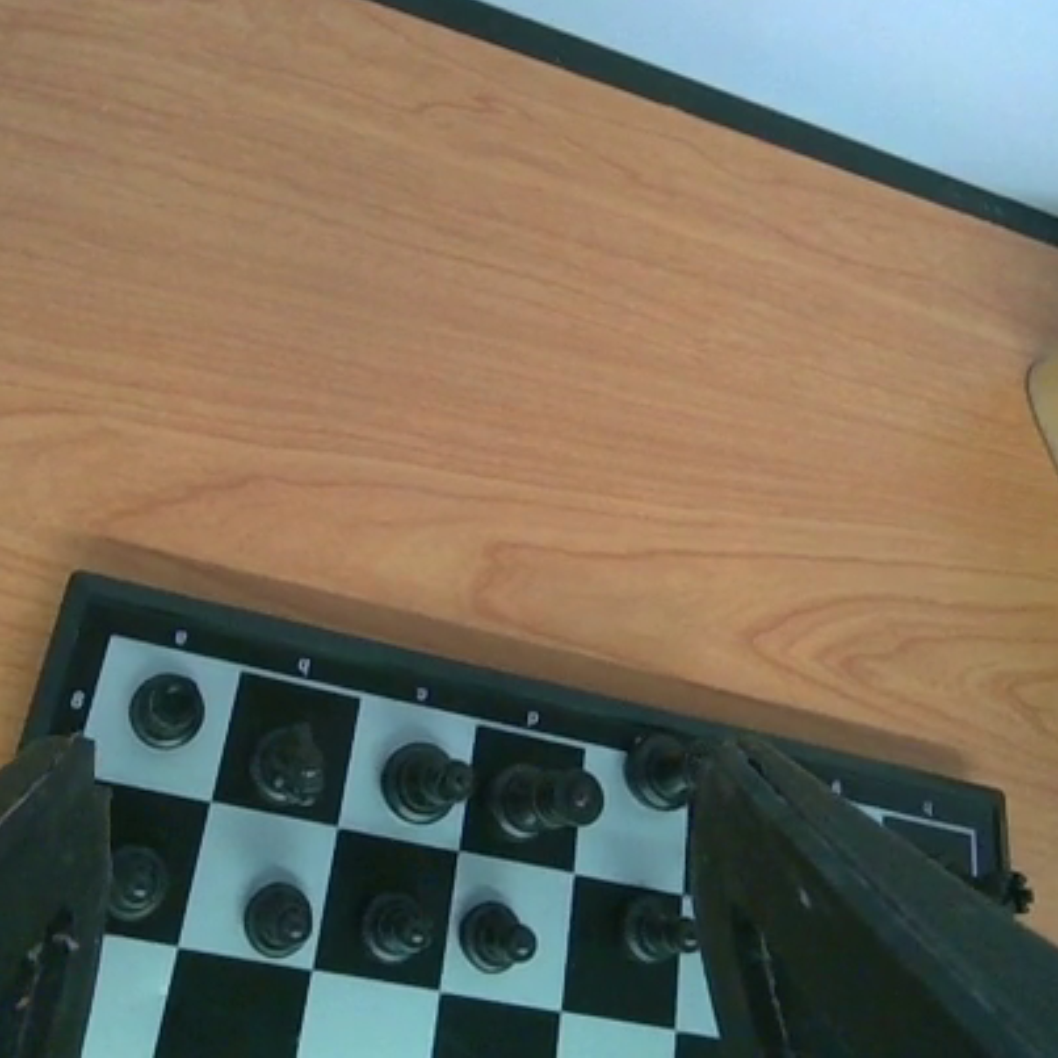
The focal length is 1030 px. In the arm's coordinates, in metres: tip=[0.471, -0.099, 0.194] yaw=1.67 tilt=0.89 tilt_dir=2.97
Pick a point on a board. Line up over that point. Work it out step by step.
Board: at (182, 977)
Where the gripper would land: (184, 848)
Gap right in the image ≈ 0.001 m
Gap up in the image ≈ -0.027 m
Image right, in the arm's axes = (cos(yaw), sin(yaw)) = (cos(1.67), sin(1.67)) = (-0.099, 0.995)
Image up, in the arm's axes = (-sin(yaw), cos(yaw)) = (-0.995, -0.099)
Move = gap right × image right + gap up × image up = 0.001 × (-0.099, 0.995) + (-0.027) × (-0.995, -0.099) = (0.027, 0.004) m
Goal = tip + move = (0.471, -0.099) + (0.027, 0.004) = (0.498, -0.095) m
Length of the move = √(0.027² + 0.004²) = 0.027 m
Lined up before moving (within 0.02 m)? 0.027 ≥ 0.02, so no
